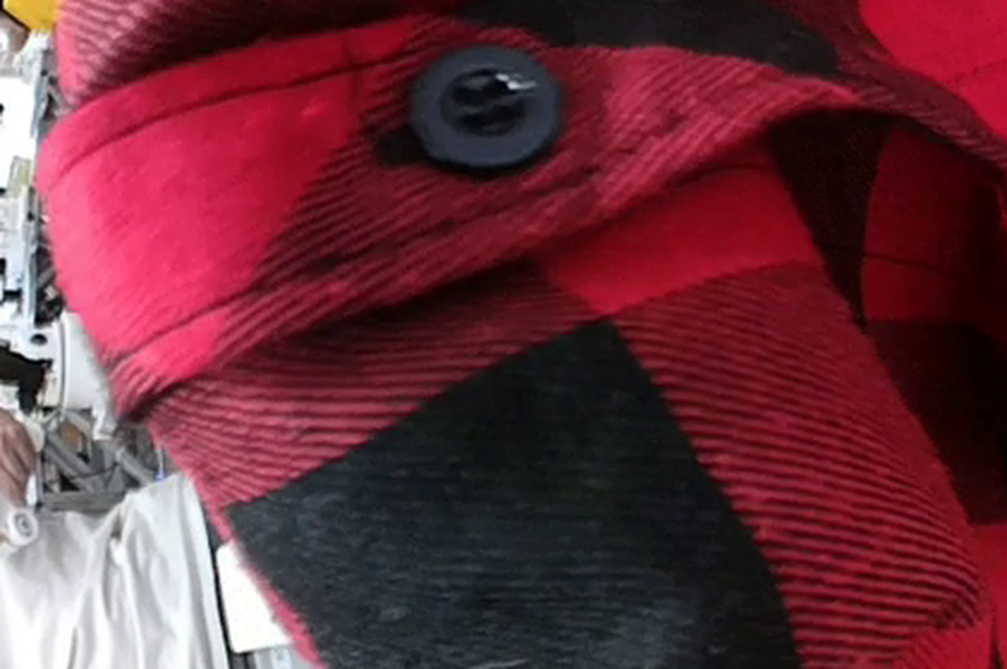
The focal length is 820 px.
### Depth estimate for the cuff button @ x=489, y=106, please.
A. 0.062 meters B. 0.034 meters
A. 0.062 meters

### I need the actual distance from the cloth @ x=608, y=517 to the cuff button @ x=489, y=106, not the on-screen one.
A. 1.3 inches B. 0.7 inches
A. 1.3 inches

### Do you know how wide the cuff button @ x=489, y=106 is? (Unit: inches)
0.5 inches

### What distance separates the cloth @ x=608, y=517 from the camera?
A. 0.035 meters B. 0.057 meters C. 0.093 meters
B. 0.057 meters

